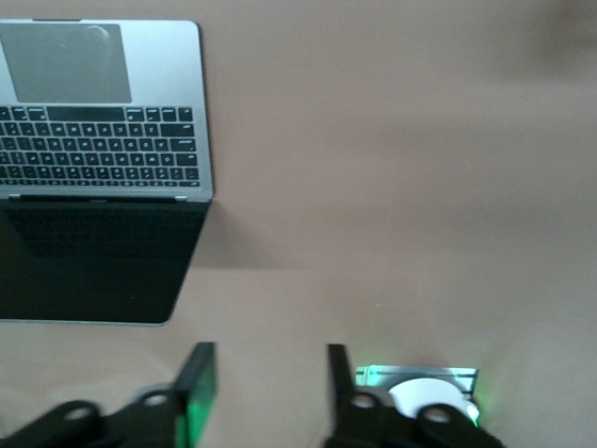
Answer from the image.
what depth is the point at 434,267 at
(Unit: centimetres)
The point at 434,267 sits 58.2 centimetres from the camera.

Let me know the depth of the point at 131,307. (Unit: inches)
The point at 131,307 sits 15.1 inches from the camera.

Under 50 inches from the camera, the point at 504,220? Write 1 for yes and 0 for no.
1

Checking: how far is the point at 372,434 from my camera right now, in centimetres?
Looking through the camera, the point at 372,434 is about 10.0 centimetres away.

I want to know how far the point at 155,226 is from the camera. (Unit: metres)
The z-distance from the camera to the point at 155,226 is 0.491 metres.

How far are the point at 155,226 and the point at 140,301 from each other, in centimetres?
As the crow flies, the point at 155,226 to the point at 140,301 is 12.5 centimetres.

